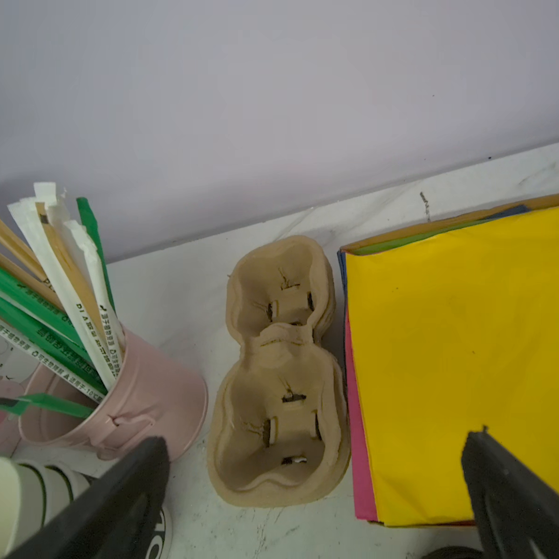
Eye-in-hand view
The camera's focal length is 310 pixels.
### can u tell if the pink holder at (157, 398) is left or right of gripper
Left.

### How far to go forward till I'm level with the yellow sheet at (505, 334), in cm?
12.4 centimetres.

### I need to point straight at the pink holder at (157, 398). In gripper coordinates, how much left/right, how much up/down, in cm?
Left by 13.2 centimetres and down by 11.9 centimetres.

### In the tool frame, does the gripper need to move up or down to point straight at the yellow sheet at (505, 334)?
Down.

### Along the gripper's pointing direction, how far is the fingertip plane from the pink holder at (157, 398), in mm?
129 millimetres.

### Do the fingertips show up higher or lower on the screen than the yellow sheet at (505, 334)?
Lower.

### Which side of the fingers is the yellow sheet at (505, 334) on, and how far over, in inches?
Right by 5.5 inches.

